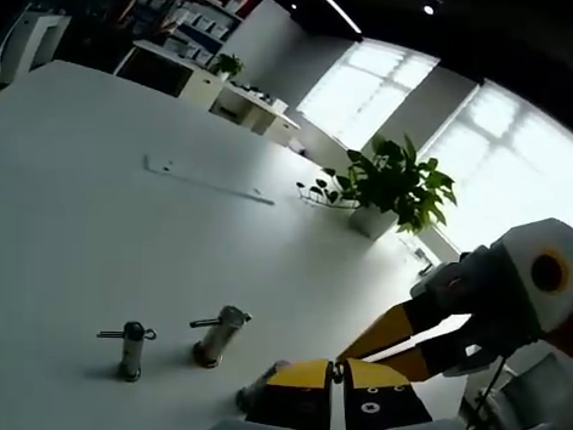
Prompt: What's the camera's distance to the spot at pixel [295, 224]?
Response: 0.563 m

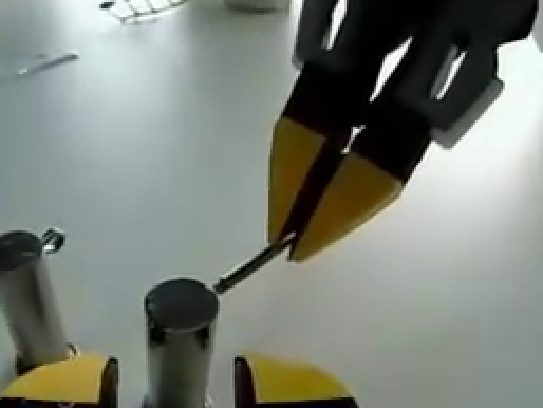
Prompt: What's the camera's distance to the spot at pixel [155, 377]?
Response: 0.126 m

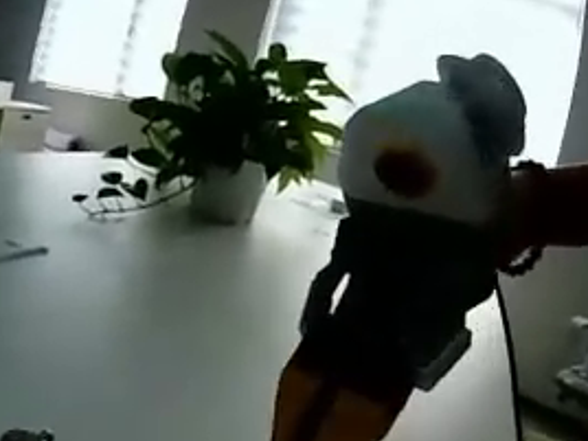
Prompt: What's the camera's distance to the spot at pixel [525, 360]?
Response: 2.248 m

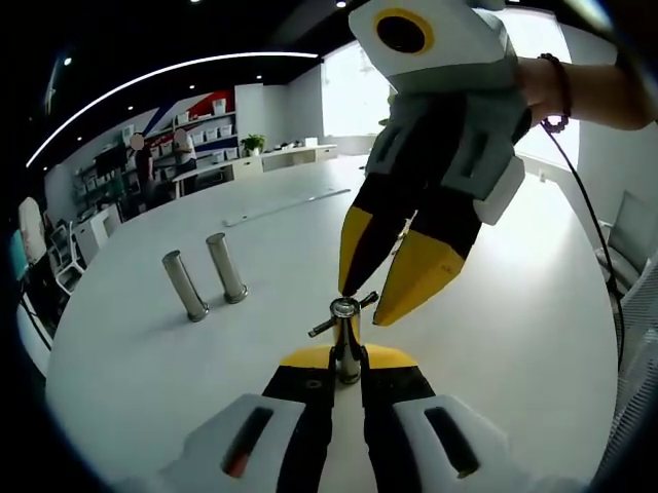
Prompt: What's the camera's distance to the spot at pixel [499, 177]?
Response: 0.065 m

